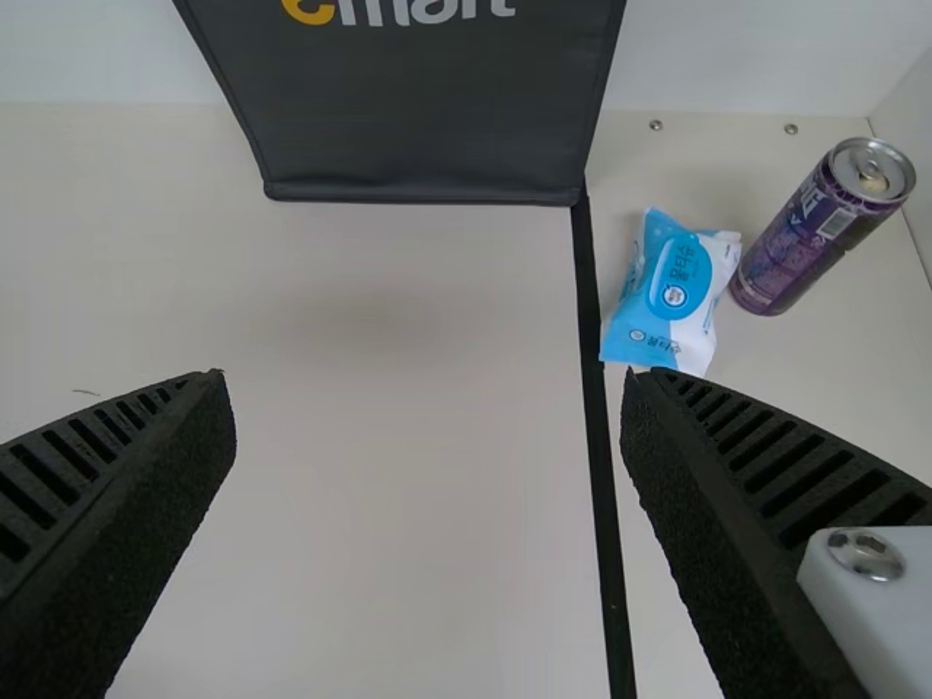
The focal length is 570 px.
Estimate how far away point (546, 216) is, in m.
0.534
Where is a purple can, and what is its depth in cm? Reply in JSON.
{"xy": [819, 230], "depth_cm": 39.1}
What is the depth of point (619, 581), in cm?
40.0
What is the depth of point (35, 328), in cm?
47.8
